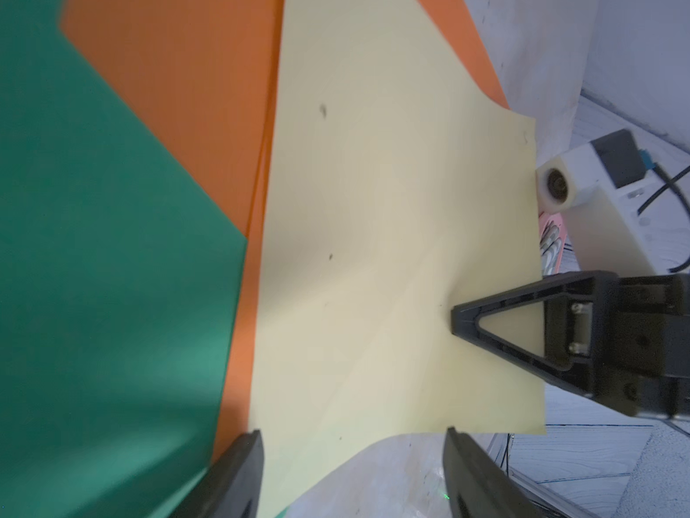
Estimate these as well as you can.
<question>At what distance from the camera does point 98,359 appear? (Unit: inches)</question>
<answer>2.3 inches.</answer>
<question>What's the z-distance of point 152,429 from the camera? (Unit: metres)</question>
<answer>0.071 metres.</answer>
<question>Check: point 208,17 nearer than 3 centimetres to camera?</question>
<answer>Nope.</answer>
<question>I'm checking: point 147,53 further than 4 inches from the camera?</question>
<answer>Nope.</answer>
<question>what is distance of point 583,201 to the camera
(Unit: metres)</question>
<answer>0.171 metres.</answer>
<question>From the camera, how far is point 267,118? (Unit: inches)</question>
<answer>3.0 inches.</answer>
